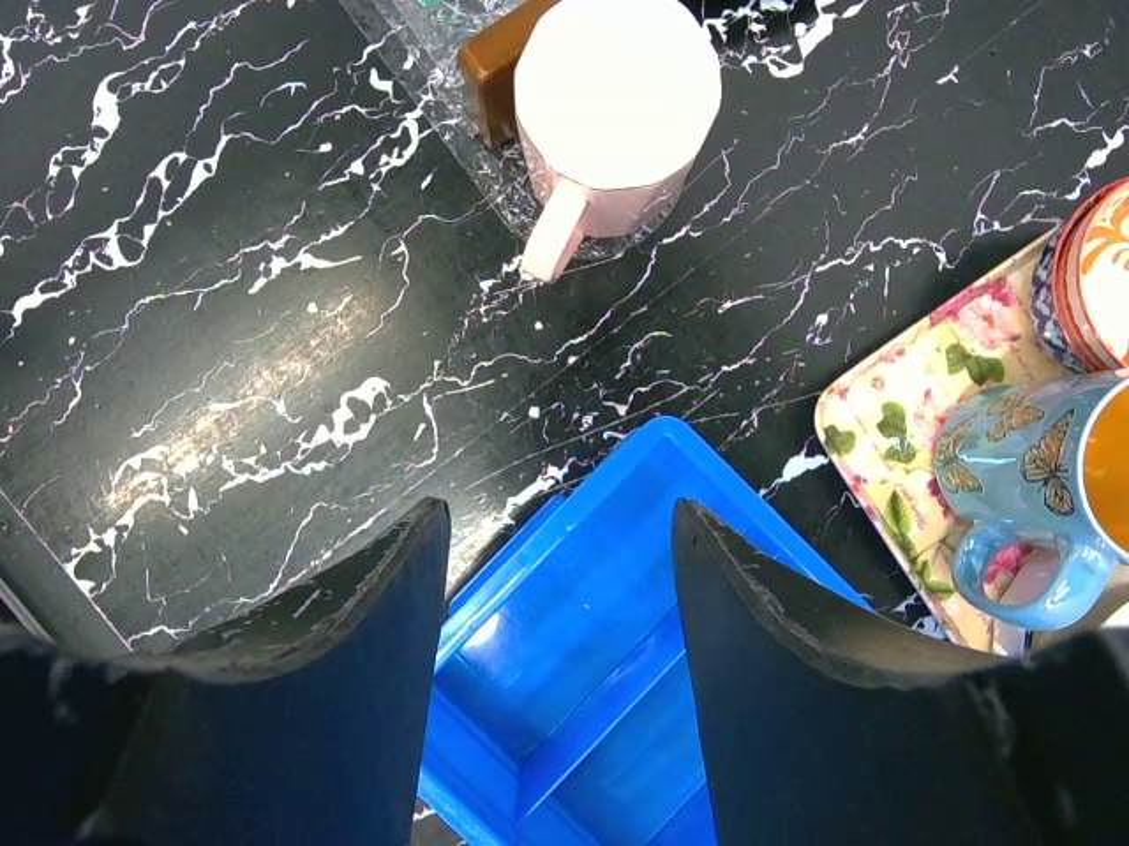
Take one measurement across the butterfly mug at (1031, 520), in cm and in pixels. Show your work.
True size ≈ 11.5 cm
Edge pixels: (1031, 385), (1031, 628)
Apparent size = 628 - 385 = 243 px
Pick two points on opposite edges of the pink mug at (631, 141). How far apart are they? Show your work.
True size ≈ 7.2 cm
Edge pixels: (523, 141), (702, 141)
Apparent size = 702 - 523 = 179 px
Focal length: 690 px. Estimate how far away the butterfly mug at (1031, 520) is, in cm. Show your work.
Depth = focal length × true size / apparent size = 690 × 11.5 / 243 = 32.7 cm
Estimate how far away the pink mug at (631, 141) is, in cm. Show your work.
Depth = focal length × true size / apparent size = 690 × 7.2 / 179 = 27.8 cm
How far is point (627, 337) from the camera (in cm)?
39.2
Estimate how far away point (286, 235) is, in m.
0.384
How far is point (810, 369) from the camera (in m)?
0.396
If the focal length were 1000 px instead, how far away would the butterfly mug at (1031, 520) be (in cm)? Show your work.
Depth = focal length × true size / apparent size = 1000 × 11.5 / 243 = 47.3 cm
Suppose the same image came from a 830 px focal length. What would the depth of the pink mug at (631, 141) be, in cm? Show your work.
Depth = focal length × true size / apparent size = 830 × 7.2 / 179 = 33.4 cm
